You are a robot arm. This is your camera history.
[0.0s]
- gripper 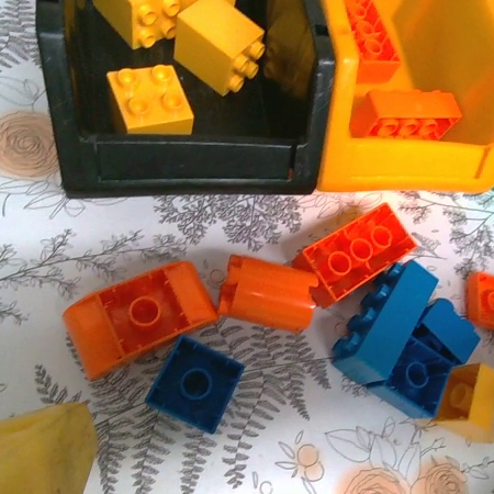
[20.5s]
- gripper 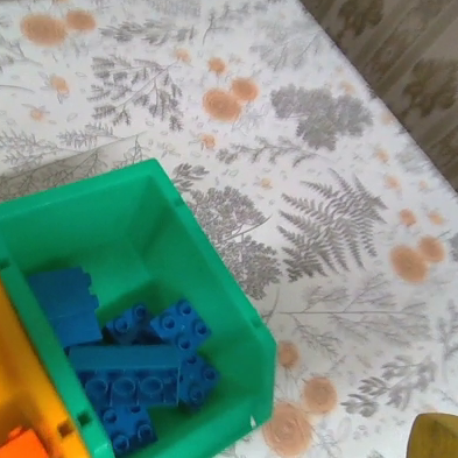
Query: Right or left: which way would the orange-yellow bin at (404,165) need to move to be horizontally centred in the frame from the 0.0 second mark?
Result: left
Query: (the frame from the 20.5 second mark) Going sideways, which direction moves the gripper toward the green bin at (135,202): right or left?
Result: left
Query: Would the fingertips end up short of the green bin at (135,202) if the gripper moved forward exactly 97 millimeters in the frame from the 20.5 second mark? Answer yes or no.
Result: yes
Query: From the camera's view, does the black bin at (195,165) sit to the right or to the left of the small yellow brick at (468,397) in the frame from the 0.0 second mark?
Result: left
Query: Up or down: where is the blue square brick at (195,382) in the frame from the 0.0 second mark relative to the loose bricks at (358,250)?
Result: down
